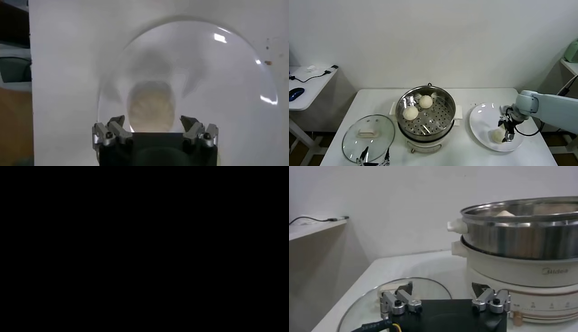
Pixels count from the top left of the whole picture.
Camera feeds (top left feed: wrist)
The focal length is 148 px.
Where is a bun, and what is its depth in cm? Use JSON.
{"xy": [151, 106], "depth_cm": 26.0}
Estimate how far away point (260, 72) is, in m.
0.265
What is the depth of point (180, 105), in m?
0.267
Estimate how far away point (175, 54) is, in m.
0.258
